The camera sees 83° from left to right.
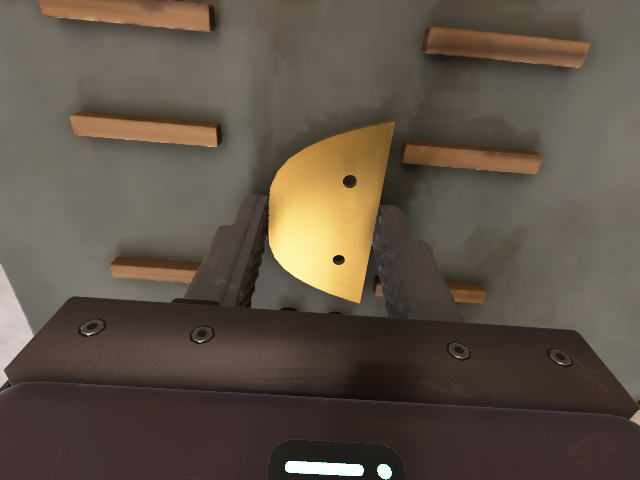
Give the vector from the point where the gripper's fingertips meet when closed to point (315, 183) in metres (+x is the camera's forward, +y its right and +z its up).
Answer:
(-0.012, -0.003, 0.014)

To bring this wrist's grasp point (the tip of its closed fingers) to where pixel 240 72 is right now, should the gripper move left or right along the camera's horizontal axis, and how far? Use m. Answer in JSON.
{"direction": "left", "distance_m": 0.031}

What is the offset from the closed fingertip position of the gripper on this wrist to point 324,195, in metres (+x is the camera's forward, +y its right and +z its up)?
(-0.009, 0.001, 0.010)

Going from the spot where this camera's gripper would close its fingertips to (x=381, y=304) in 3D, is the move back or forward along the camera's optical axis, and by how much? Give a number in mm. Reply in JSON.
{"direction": "forward", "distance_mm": 32}

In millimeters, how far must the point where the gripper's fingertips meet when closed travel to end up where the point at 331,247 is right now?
14

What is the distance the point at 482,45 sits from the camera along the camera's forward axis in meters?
0.12

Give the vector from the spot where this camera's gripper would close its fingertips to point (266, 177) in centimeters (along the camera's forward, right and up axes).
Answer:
(-0.5, -2.4, 1.8)

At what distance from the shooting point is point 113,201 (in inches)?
6.50

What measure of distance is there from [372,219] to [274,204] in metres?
0.04

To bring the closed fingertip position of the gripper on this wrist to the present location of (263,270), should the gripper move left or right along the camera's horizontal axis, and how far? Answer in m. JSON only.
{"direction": "left", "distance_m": 0.030}

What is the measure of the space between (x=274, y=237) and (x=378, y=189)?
0.169 ft

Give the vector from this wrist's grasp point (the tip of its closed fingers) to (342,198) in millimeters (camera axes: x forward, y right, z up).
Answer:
(-8, 9, 9)

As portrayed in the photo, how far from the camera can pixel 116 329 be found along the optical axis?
0.07m

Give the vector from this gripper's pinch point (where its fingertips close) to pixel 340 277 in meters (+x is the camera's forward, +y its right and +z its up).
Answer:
(0.014, 0.009, -0.028)

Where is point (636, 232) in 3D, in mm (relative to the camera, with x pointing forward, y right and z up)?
(171, 150, 4)

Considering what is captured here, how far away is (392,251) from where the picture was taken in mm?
128

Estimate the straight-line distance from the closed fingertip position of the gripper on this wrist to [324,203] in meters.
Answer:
0.009

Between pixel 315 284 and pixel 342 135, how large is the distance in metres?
0.07

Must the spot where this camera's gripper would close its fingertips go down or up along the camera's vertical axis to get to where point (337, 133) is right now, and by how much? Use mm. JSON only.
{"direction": "up", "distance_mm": 33}

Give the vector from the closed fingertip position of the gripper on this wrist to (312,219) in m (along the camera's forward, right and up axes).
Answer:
(-0.003, -0.004, 0.000)
